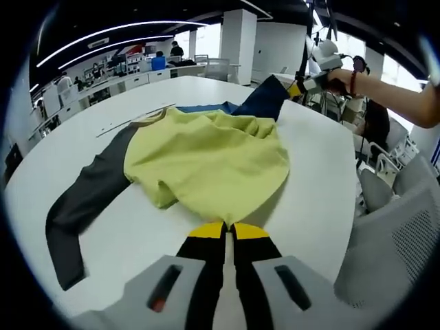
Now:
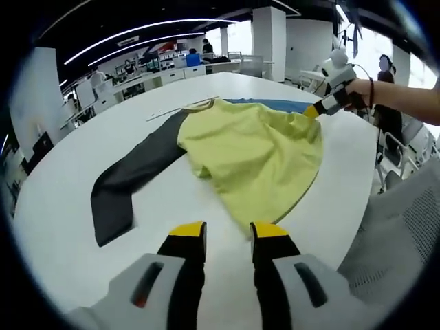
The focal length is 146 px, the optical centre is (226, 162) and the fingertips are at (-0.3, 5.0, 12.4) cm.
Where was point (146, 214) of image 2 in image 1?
[98, 257]
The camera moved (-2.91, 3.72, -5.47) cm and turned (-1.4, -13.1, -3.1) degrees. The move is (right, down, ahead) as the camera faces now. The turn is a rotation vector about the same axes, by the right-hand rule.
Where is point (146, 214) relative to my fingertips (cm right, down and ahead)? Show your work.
Match in image 1: (98, 257)
Lens distortion: too large to triangulate
Estimated depth ≈ 17.5 cm
Right of the camera ≈ -11.3 cm
Down from the camera ≈ 7.4 cm
From the fingertips = (right, down, depth) - fingertips = (-11.3, 7.4, 17.5) - (-0.3, 5.0, 12.4) = (-11.0, 2.4, 5.1) cm
Between the fingers? no
